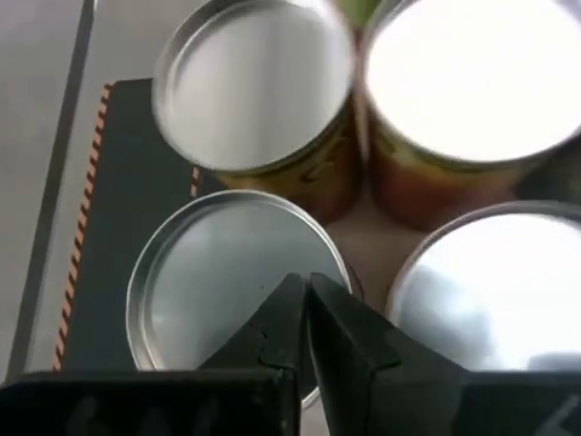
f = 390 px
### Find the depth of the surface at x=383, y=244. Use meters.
Close to 0.196 m.

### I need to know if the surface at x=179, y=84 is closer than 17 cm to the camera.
Yes.

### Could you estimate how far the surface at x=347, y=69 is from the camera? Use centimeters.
About 11.1 cm from the camera.

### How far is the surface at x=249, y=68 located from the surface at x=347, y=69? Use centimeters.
roughly 2.9 cm

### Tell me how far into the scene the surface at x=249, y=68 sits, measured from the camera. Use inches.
The surface at x=249, y=68 sits about 4.6 in away.

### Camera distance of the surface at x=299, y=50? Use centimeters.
About 11.5 cm.

